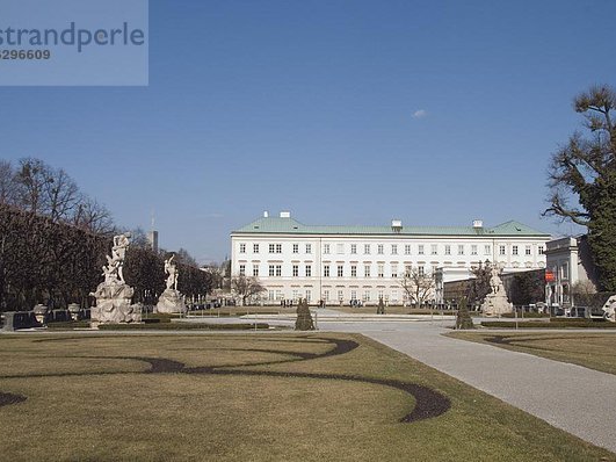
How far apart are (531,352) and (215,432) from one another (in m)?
14.4

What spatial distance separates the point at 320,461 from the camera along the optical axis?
7491 mm

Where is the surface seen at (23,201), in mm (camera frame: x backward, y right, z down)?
(-62298, -25737, -2678)

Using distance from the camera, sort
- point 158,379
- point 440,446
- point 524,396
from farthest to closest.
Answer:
point 158,379
point 524,396
point 440,446

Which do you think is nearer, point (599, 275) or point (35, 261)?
point (35, 261)

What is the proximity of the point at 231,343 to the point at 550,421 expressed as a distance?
16.2m

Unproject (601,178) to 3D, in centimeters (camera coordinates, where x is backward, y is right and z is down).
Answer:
(-5476, 2376, -427)

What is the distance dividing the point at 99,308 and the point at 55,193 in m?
32.3

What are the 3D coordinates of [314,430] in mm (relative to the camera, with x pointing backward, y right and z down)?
(-9086, 93, 2651)

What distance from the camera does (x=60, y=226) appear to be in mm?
52002

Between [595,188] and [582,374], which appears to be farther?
[595,188]

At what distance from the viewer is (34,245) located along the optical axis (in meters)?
46.8

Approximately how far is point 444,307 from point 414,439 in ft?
228

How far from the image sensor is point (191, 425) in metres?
9.35

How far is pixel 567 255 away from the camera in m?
66.3

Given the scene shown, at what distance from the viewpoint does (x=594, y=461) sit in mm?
7378

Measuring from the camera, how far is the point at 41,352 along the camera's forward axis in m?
21.0

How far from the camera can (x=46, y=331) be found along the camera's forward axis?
32907mm

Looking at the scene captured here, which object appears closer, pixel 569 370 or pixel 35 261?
pixel 569 370

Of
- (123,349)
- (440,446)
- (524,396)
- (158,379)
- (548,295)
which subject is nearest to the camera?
(440,446)

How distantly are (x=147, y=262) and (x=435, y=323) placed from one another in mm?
34012

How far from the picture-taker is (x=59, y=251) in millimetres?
50996

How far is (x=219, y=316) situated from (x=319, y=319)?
411 inches
